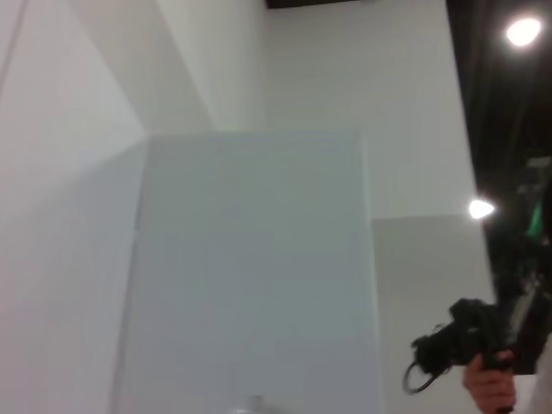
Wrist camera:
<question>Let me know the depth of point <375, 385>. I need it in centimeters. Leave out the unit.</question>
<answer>88.7</answer>
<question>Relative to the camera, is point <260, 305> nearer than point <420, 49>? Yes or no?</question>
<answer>Yes</answer>
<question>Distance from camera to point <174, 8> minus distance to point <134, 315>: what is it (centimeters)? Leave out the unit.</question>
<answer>49.2</answer>
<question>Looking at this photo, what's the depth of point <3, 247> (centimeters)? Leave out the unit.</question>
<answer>69.9</answer>
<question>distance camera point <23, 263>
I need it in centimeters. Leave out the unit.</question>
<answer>73.5</answer>
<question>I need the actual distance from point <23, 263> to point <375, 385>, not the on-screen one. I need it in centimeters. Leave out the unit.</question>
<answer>49.9</answer>
